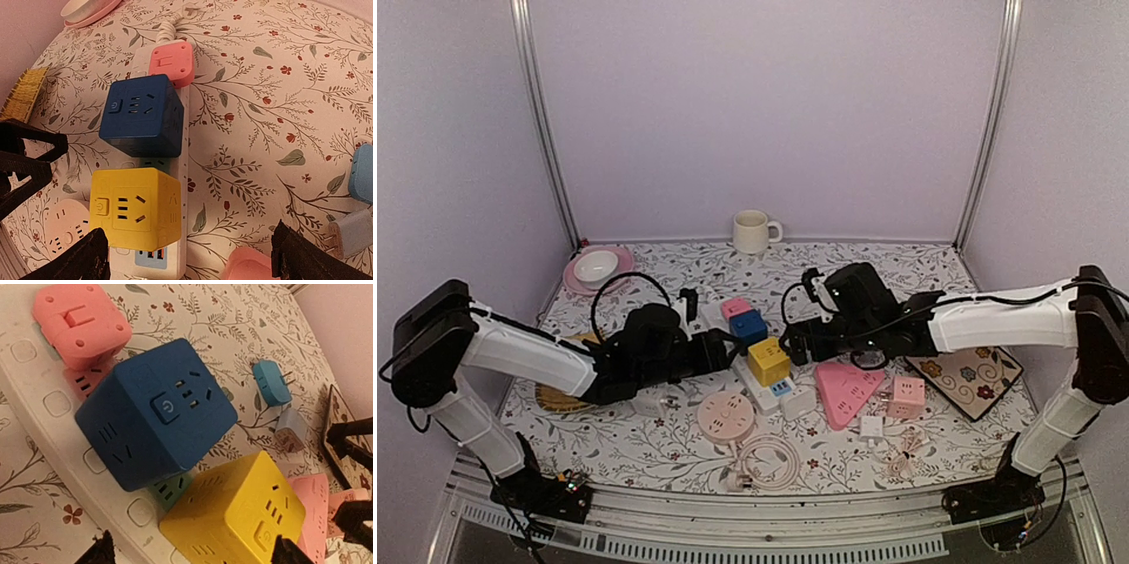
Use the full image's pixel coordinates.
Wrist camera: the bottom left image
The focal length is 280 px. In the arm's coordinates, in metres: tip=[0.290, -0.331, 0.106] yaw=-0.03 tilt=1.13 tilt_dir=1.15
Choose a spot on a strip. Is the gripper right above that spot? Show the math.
Strip: pixel (23, 383)
Spot straight below the gripper: (97, 552)
Gap right in the picture ≈ -0.074 m
Gap up in the picture ≈ 0.085 m
Picture right, in the arm's axes = (cos(yaw), sin(yaw)) = (cos(-0.03), sin(-0.03)) = (1.000, -0.030)
Picture up, in the arm's axes = (-sin(yaw), cos(yaw)) = (0.030, 1.000)
Move = gap right × picture right + gap up × picture up = -0.074 × (1.000, -0.030) + 0.085 × (0.030, 1.000) = (-0.071, 0.087) m
Goal = tip + move = (0.290, -0.331) + (-0.071, 0.087) = (0.219, -0.244) m
Distance to move = √((-0.071)² + 0.087²) = 0.112 m
Lined up (within 0.02 m)? 0.112 ≥ 0.02, so no
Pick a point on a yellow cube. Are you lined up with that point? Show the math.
Yellow cube: pixel (232, 518)
Spot straight below the gripper: (97, 552)
Gap right in the picture ≈ 0.032 m
Gap up in the picture ≈ 0.018 m
Picture right, in the arm's axes = (cos(yaw), sin(yaw)) = (cos(-0.03), sin(-0.03)) = (1.000, -0.030)
Picture up, in the arm's axes = (-sin(yaw), cos(yaw)) = (0.030, 1.000)
Move = gap right × picture right + gap up × picture up = 0.032 × (1.000, -0.030) + 0.018 × (0.030, 1.000) = (0.033, 0.017) m
Goal = tip + move = (0.290, -0.331) + (0.033, 0.017) = (0.323, -0.314) m
Distance to move = √(0.033² + 0.017²) = 0.037 m
Lined up (within 0.02 m)? 0.037 ≥ 0.02, so no
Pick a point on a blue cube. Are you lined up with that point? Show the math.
Blue cube: pixel (154, 411)
Spot straight below the gripper: (97, 552)
Gap right in the picture ≈ -0.014 m, ignoring height (the point only appears right of the landing spot because of the viewpoint)
Gap up in the picture ≈ 0.060 m
Picture right, in the arm's axes = (cos(yaw), sin(yaw)) = (cos(-0.03), sin(-0.03)) = (1.000, -0.030)
Picture up, in the arm's axes = (-sin(yaw), cos(yaw)) = (0.030, 1.000)
Move = gap right × picture right + gap up × picture up = -0.014 × (1.000, -0.030) + 0.060 × (0.030, 1.000) = (-0.012, 0.060) m
Goal = tip + move = (0.290, -0.331) + (-0.012, 0.060) = (0.278, -0.271) m
Distance to move = √((-0.012)² + 0.060²) = 0.061 m
Lined up (within 0.02 m)? 0.061 ≥ 0.02, so no
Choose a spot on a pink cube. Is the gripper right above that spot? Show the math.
Pink cube: pixel (80, 321)
Spot straight below the gripper: (97, 552)
Gap right in the picture ≈ -0.054 m
Gap up in the picture ≈ 0.133 m
Picture right, in the arm's axes = (cos(yaw), sin(yaw)) = (cos(-0.03), sin(-0.03)) = (1.000, -0.030)
Picture up, in the arm's axes = (-sin(yaw), cos(yaw)) = (0.030, 1.000)
Move = gap right × picture right + gap up × picture up = -0.054 × (1.000, -0.030) + 0.133 × (0.030, 1.000) = (-0.050, 0.135) m
Goal = tip + move = (0.290, -0.331) + (-0.050, 0.135) = (0.240, -0.196) m
Distance to move = √((-0.050)² + 0.135²) = 0.144 m
Lined up (within 0.02 m)? 0.144 ≥ 0.02, so no
